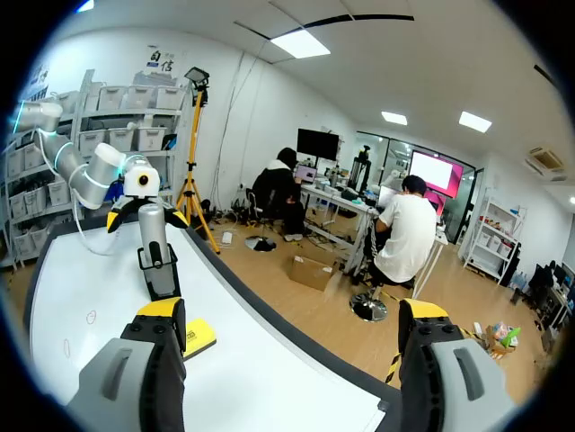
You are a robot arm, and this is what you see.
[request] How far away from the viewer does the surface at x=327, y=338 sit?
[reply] 1.123 m
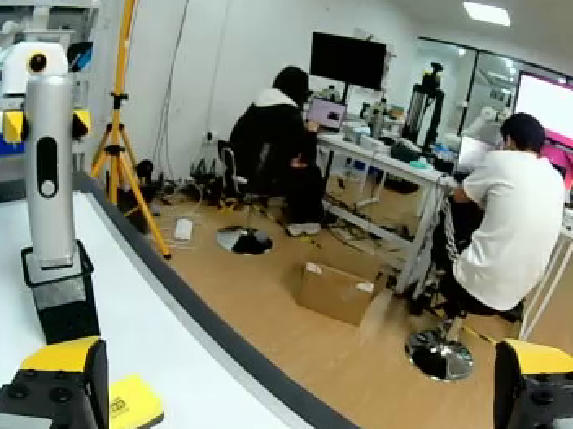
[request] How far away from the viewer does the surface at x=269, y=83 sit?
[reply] 3.291 m
